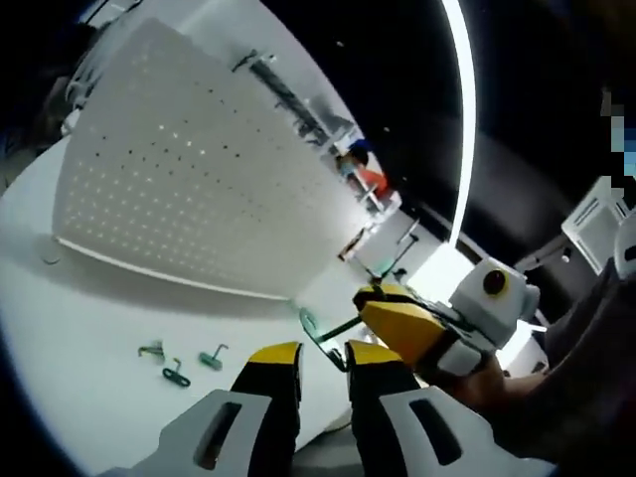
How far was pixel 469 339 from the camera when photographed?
4.06 inches

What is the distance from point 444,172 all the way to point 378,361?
3881 mm

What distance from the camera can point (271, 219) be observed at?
42.0cm

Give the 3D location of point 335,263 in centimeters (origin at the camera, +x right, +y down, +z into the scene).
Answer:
(11.5, 17.2, 172.2)

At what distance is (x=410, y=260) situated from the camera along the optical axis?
17.022 feet

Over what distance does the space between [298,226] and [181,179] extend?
0.279 metres

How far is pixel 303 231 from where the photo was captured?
1.640ft

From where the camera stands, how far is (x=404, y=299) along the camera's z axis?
112mm

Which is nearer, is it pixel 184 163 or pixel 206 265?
pixel 184 163

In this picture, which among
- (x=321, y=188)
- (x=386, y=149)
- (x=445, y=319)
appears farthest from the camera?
(x=386, y=149)

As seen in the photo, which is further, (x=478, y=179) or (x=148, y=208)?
(x=478, y=179)

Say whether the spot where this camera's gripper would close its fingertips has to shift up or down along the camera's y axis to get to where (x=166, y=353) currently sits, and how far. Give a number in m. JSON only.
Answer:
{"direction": "down", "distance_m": 0.117}

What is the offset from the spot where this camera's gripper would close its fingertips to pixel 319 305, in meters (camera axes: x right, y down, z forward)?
(-0.005, 0.199, 0.692)

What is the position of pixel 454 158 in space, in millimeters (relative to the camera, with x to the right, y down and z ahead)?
(2026, -1282, 2560)

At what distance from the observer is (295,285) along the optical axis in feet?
2.103

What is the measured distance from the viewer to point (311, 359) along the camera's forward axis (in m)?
0.487

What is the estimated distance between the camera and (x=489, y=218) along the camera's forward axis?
2.918 metres

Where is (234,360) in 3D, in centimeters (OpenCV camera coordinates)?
(-16.0, 21.4, 32.0)

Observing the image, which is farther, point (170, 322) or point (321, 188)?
point (321, 188)

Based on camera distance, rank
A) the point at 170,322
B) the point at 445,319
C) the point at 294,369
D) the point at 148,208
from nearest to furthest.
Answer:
1. the point at 294,369
2. the point at 445,319
3. the point at 148,208
4. the point at 170,322

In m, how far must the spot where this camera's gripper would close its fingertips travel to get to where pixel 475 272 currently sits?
0.151

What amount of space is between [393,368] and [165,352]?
1.070 ft

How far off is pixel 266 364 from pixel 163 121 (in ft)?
0.995

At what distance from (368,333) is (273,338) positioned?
0.553 metres

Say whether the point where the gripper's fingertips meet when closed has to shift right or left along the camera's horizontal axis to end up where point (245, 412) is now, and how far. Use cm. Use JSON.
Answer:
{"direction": "left", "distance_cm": 2.1}

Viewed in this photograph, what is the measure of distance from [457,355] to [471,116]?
219.6 cm

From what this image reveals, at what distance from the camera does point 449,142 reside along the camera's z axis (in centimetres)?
234.0
